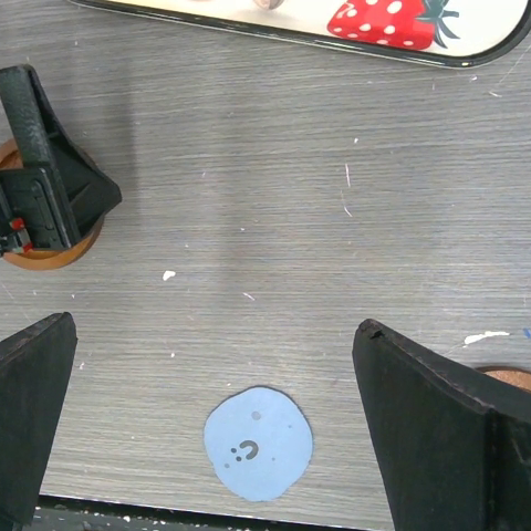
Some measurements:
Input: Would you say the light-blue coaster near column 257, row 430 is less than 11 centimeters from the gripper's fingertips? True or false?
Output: False.
